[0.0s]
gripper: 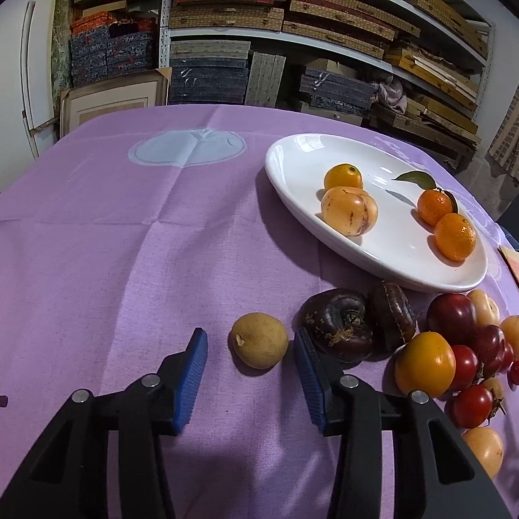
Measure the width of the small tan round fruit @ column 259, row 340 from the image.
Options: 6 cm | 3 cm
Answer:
3 cm
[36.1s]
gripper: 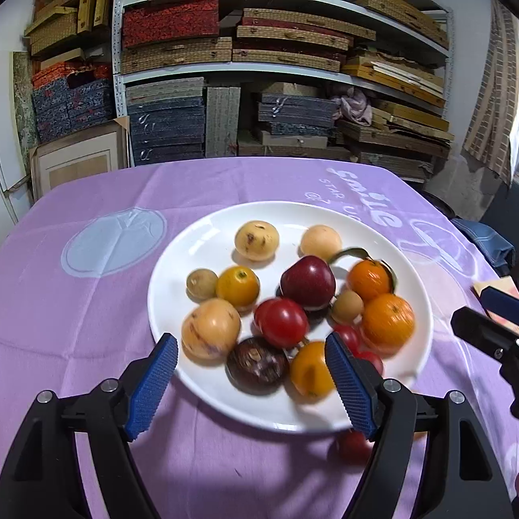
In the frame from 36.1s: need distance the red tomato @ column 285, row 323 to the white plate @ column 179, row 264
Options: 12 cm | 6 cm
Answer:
12 cm
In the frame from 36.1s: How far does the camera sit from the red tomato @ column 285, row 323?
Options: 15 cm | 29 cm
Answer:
15 cm
